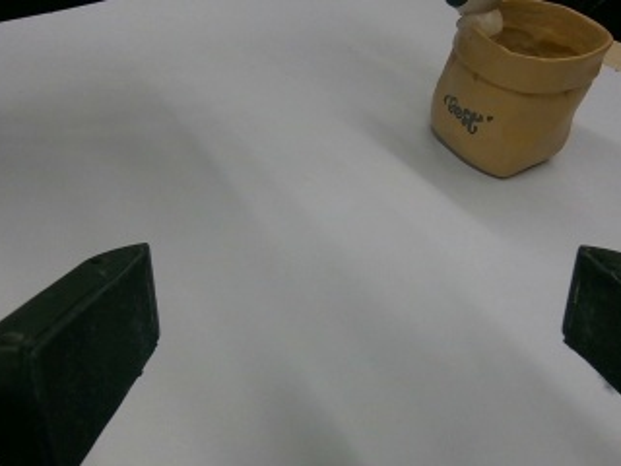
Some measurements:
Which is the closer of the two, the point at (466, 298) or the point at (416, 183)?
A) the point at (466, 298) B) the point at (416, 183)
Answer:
A
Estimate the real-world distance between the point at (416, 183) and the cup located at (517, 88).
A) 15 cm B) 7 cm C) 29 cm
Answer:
B
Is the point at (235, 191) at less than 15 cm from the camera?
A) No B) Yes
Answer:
A
